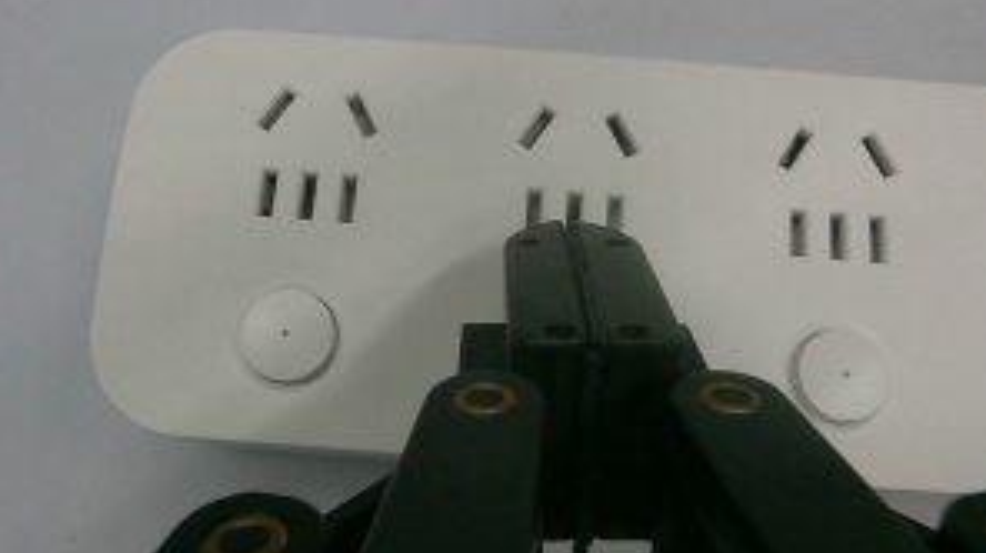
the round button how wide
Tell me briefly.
About 0.6 in, judging by the image.
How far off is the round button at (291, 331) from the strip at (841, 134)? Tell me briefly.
Straight line: 3.7 in.
